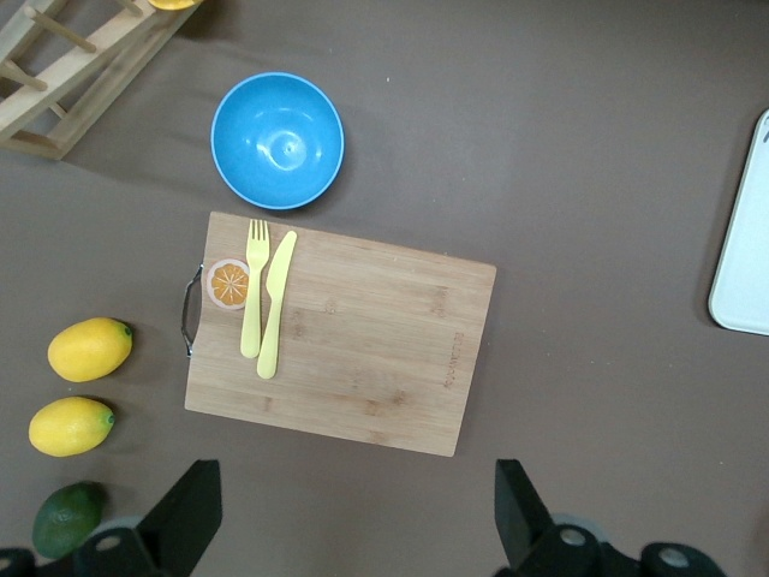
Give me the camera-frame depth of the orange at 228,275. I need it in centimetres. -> 52 cm
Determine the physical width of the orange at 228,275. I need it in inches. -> 2 in
